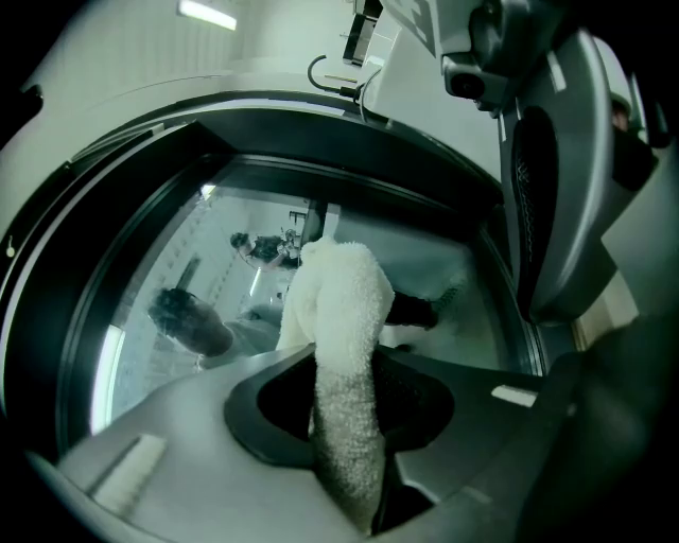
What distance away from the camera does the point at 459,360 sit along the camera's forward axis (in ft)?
1.590

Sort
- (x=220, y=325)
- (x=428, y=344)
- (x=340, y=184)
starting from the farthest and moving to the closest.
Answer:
(x=428, y=344) > (x=220, y=325) > (x=340, y=184)

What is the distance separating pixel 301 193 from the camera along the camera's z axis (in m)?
0.353

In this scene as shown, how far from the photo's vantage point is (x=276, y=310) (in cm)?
59.9

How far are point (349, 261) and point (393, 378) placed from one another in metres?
0.067

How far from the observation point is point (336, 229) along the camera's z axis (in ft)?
1.497

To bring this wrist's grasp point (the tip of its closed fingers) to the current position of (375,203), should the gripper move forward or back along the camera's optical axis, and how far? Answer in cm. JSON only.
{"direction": "forward", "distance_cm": 26.0}

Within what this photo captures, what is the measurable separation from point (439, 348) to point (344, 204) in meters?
0.702

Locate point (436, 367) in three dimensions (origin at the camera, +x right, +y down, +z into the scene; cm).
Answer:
(4.3, 4.4, 5.8)

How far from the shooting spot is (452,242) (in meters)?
0.458

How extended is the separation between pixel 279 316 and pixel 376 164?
0.586 meters

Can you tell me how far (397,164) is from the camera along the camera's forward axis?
288 mm

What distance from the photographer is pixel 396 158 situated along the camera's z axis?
0.277m

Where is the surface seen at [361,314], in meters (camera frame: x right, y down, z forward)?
(0.012, 0.025, 0.083)

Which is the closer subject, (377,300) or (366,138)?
(377,300)

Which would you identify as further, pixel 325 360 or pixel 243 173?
pixel 243 173

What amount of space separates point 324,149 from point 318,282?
0.990 feet

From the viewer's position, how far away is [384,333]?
110.4 centimetres

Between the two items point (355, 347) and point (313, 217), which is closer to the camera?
point (355, 347)

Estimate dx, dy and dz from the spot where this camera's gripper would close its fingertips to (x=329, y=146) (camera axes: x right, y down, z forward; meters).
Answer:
(-0.026, -0.289, 0.158)

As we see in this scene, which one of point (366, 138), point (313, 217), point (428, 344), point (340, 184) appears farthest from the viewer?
point (313, 217)

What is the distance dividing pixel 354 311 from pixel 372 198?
34.3cm

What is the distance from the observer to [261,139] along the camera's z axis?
249mm

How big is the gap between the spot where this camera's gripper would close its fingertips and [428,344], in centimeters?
76.7

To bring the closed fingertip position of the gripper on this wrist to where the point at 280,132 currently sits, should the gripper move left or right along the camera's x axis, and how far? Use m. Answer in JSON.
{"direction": "left", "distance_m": 0.119}

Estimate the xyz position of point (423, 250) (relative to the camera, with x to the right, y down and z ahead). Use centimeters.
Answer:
(28.5, -5.7, 49.8)

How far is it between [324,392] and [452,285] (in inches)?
25.60
